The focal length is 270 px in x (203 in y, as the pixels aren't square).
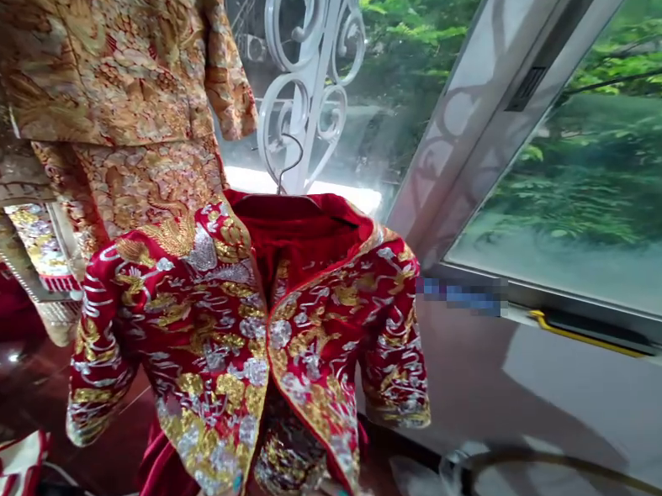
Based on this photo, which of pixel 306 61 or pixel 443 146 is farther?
pixel 443 146

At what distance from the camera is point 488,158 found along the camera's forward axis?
547mm

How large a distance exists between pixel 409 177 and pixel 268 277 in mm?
442

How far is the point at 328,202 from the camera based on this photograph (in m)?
0.36

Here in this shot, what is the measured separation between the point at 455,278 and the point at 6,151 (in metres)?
0.94

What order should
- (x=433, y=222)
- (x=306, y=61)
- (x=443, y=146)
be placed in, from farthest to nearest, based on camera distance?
(x=433, y=222) → (x=443, y=146) → (x=306, y=61)

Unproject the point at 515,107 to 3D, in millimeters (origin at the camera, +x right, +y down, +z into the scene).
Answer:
(285, -300, 476)

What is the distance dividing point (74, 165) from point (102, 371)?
397 mm

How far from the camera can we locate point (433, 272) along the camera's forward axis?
791mm

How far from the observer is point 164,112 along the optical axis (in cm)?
38.6

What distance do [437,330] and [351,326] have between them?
45.6 cm

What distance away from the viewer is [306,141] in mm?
328

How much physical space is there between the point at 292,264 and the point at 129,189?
1.135 ft

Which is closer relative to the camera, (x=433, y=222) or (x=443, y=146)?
(x=443, y=146)

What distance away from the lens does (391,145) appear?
58.5 centimetres

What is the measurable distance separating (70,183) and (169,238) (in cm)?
26.4

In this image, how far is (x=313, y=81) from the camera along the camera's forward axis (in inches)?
10.85

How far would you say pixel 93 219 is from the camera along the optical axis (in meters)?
0.38

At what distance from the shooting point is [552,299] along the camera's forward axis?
0.73 m

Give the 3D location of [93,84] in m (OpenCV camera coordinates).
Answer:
(-0.315, -0.291, 0.270)

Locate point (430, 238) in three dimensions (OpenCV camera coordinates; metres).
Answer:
(0.223, -0.035, 0.703)

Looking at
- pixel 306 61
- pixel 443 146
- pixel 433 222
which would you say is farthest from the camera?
pixel 433 222
